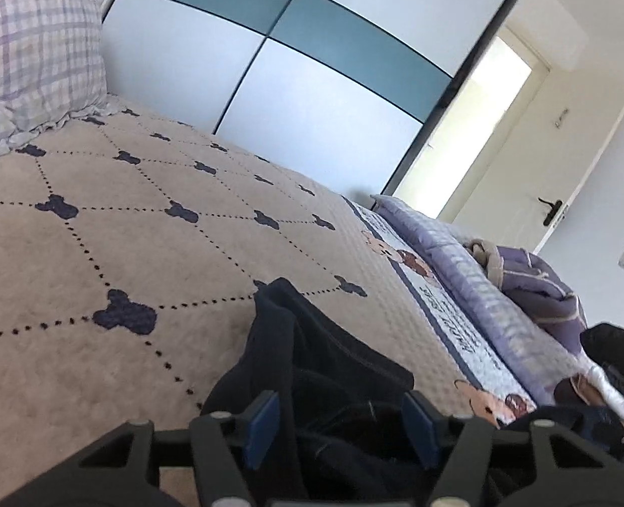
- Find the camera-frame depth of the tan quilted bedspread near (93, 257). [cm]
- 34.9 centimetres
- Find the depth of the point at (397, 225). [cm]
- 130.9 centimetres
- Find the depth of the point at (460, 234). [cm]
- 129.3 centimetres
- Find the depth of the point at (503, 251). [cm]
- 110.8 centimetres
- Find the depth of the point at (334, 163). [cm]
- 176.2 centimetres
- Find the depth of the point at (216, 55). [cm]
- 147.1 centimetres
